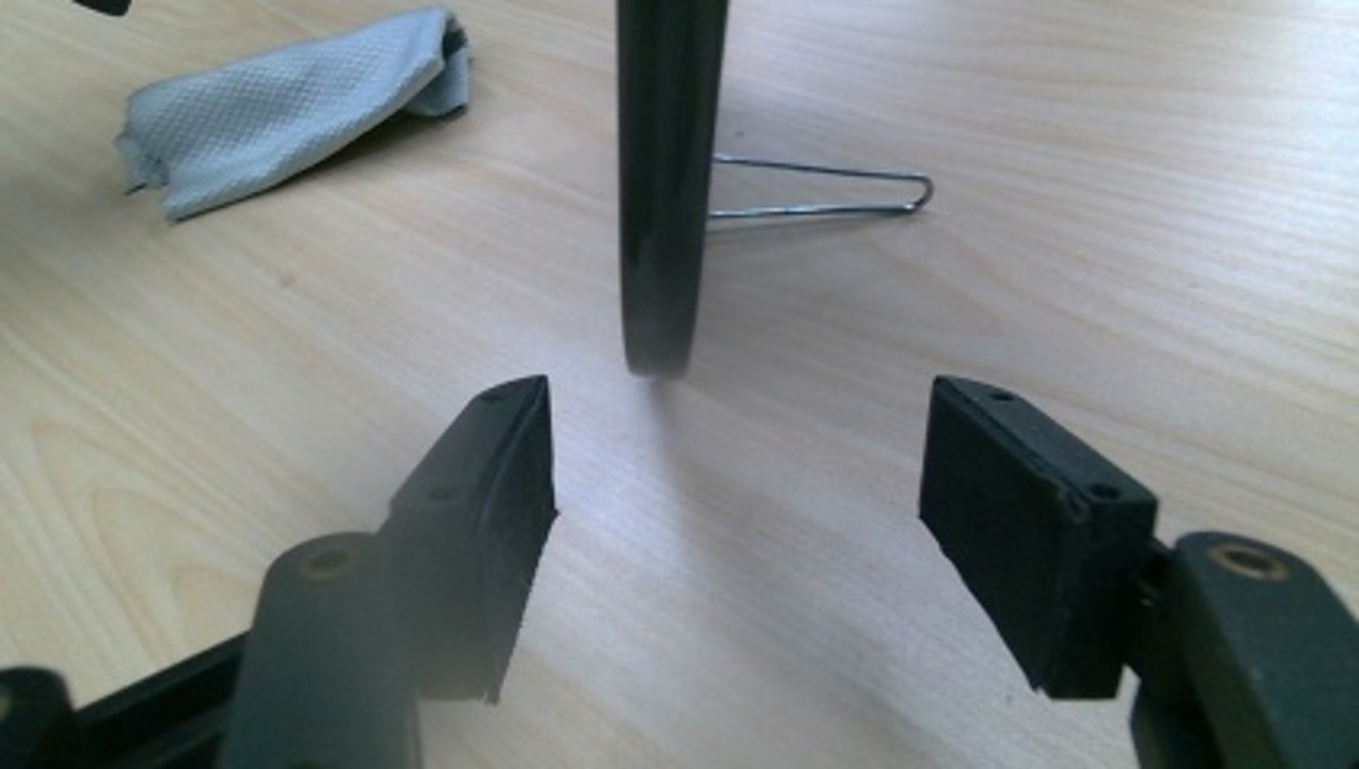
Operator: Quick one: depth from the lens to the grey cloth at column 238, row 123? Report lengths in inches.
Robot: Around 10 in.
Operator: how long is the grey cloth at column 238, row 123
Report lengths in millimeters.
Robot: 137 mm or so.
